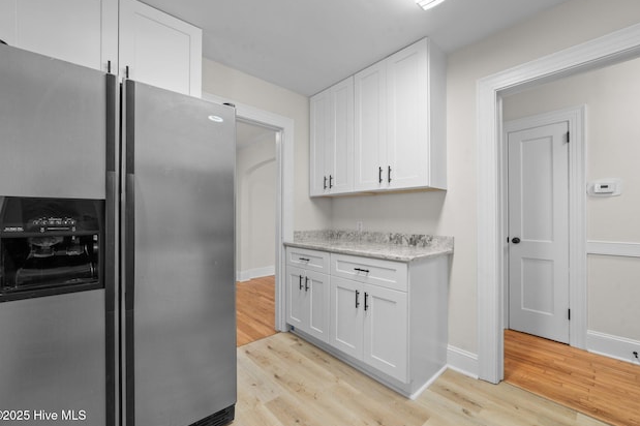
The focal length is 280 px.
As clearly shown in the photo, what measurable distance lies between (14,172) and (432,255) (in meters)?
2.25

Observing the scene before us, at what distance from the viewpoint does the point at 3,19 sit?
137 centimetres

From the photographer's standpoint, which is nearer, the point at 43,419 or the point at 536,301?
the point at 43,419

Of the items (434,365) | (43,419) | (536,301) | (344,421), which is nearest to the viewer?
(43,419)

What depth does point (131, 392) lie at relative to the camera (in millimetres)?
1302

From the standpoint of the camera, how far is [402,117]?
2254mm

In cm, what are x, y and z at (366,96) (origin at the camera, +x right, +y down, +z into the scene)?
(43, -106, 254)

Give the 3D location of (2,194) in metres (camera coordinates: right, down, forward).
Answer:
(-1.20, -0.07, 1.06)

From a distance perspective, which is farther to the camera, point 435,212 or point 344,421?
point 435,212

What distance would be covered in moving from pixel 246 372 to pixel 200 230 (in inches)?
52.4

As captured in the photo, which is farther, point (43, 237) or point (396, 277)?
point (396, 277)

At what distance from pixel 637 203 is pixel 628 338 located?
1.11 metres

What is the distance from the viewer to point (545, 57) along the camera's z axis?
1.81 metres

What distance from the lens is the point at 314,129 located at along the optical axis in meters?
3.09

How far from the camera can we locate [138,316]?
131 cm

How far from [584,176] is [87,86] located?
3.64 metres

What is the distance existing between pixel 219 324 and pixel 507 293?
9.62ft

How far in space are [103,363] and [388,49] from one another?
8.92 feet

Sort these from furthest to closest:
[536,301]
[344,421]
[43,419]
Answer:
1. [536,301]
2. [344,421]
3. [43,419]

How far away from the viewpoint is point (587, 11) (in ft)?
5.46

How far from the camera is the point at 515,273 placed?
9.58 ft

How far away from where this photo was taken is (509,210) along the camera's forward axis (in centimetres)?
297

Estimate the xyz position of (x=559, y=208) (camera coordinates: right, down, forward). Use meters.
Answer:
(2.30, -0.04, 2.64)
